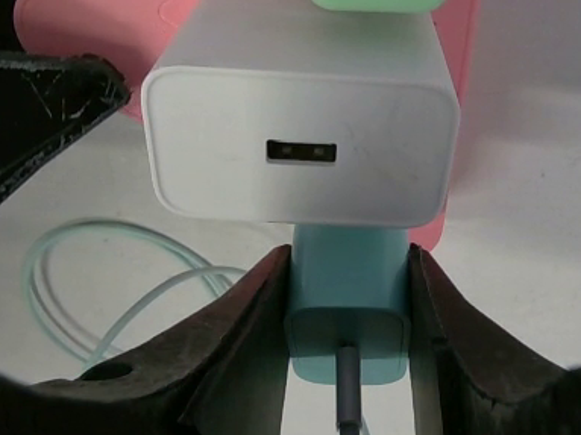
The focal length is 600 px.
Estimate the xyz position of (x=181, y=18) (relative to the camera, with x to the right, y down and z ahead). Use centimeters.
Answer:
(-2.7, -4.9, 14.9)

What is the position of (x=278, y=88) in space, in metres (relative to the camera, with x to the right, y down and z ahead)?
(-0.002, -0.022, 0.101)

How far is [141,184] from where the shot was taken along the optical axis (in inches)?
9.65

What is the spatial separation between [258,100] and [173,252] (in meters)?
0.171

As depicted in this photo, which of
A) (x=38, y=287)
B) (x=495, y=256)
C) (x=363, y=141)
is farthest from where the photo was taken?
(x=38, y=287)

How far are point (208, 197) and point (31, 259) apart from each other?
0.205 m

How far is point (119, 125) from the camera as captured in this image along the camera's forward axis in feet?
0.753

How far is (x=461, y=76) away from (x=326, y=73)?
0.076 meters

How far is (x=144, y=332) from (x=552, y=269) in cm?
19.3

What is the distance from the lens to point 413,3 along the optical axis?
10.0 centimetres

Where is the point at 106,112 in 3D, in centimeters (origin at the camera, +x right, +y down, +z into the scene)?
(-4.5, -2.6, 15.2)

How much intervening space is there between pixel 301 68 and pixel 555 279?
0.543 ft

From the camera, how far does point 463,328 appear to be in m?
0.092

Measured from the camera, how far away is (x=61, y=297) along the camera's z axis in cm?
30.3

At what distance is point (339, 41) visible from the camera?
0.108 metres

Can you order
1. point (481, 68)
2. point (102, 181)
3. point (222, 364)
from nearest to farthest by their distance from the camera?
point (222, 364)
point (481, 68)
point (102, 181)

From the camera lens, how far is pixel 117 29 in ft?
0.501

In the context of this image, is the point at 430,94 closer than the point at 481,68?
Yes

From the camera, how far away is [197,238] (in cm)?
25.6

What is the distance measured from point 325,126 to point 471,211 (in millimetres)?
125

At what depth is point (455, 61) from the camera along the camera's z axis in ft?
0.521

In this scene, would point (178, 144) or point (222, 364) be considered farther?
point (178, 144)
